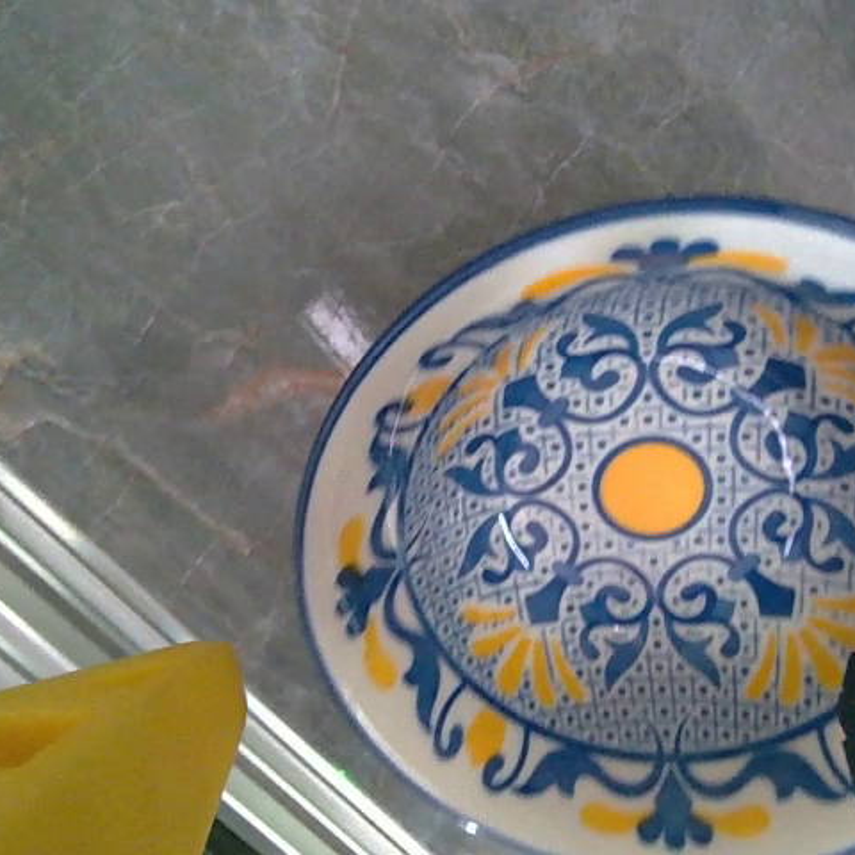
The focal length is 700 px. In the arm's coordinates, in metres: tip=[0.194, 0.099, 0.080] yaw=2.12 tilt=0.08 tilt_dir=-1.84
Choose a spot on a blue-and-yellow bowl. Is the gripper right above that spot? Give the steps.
Blue-and-yellow bowl: at (654, 490)
Going straight down, the gripper lands at: (550, 484)
Offset right in the image ≈ 0.023 m
Offset up in the image ≈ -0.001 m
Image right, in the arm's axes = (cos(yaw), sin(yaw)) = (cos(2.12), sin(2.12)) = (-0.522, 0.853)
Image up, in the arm's axes = (-sin(yaw), cos(yaw)) = (-0.853, -0.522)
Move = offset right × image right + offset up × image up = 0.023 × (-0.522, 0.853) + (-0.001) × (-0.853, -0.522) = (-0.011, 0.020) m
Goal = tip + move = (0.194, 0.099) + (-0.011, 0.020) = (0.183, 0.119) m
Length of the move = √((-0.011)² + 0.020²) = 0.023 m
Lined up (within 0.02 m)? 0.023 ≥ 0.02, so no
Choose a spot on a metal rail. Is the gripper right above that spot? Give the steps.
Metal rail: at (52, 535)
Going straight down, the gripper lands at: (550, 484)
Offset right in the image ≈ -0.133 m
Offset up in the image ≈ -0.025 m
Image right, in the arm's axes = (cos(yaw), sin(yaw)) = (cos(2.12), sin(2.12)) = (-0.522, 0.853)
Image up, in the arm's axes = (-sin(yaw), cos(yaw)) = (-0.853, -0.522)
Move = offset right × image right + offset up × image up = -0.133 × (-0.522, 0.853) + (-0.025) × (-0.853, -0.522) = (0.091, -0.100) m
Goal = tip + move = (0.194, 0.099) + (0.091, -0.100) = (0.285, -0.001) m
Length of the move = √(0.091² + (-0.100)²) = 0.135 m
Lined up (within 0.02 m)? 0.135 ≥ 0.02, so no
